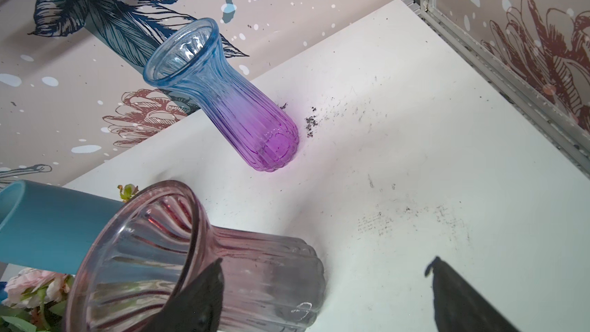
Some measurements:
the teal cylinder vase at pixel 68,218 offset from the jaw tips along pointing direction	13.1 centimetres
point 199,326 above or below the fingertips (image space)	below
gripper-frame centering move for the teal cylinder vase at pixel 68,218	28.2 centimetres left, then 9.9 centimetres down
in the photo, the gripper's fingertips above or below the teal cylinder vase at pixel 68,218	below
